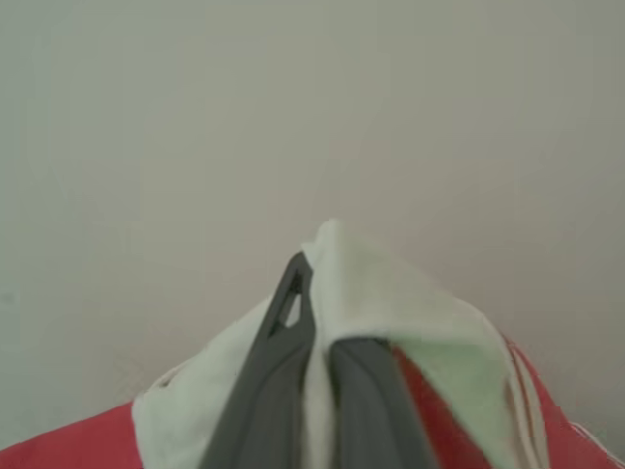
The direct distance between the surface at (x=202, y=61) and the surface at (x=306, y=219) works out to 13 cm.
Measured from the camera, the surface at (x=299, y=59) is 29 cm away.
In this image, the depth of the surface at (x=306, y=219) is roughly 34 cm.
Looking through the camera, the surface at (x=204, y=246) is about 37 cm away.
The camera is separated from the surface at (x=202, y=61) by 31 cm.
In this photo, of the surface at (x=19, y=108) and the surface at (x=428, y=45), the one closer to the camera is the surface at (x=428, y=45).
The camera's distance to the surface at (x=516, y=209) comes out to 29 cm.
